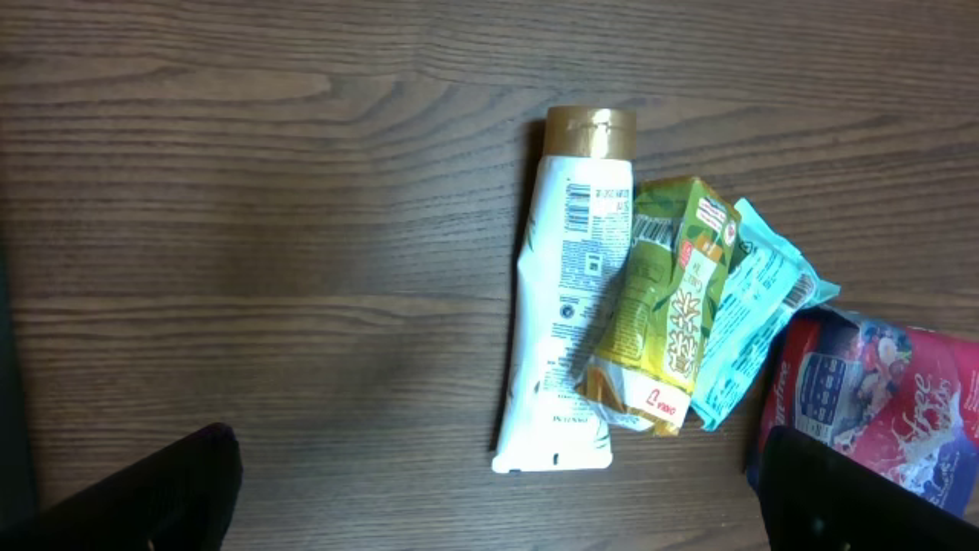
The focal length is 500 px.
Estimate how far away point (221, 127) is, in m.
0.266
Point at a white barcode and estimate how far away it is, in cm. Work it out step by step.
Pixel: (578, 192)
Endpoints: (577, 184), (577, 231)
Apparent size = 231 - 184 = 47 px
Physical size ≈ 2.5 cm
Distance from the camera = focal length * physical size / apparent size = 500 * 2.5 / 47 = 26.6 cm
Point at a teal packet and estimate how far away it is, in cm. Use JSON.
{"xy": [773, 288], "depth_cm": 29.3}
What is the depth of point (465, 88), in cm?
28.6
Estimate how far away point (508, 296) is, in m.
0.300
